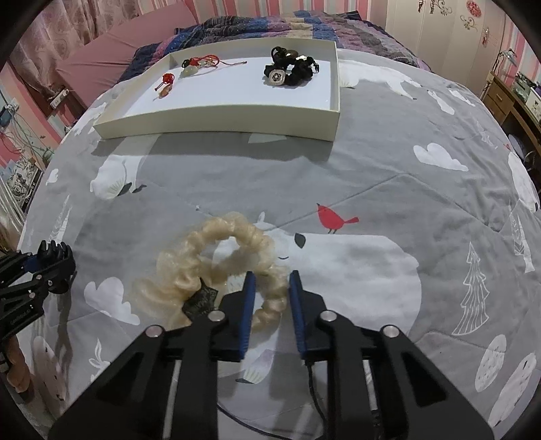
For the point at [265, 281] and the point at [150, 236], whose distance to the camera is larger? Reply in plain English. Looks like the point at [150, 236].
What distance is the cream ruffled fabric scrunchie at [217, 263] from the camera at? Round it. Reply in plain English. It's about 14 cm away.
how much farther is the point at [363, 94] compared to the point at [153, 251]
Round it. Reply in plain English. Roughly 7 cm.
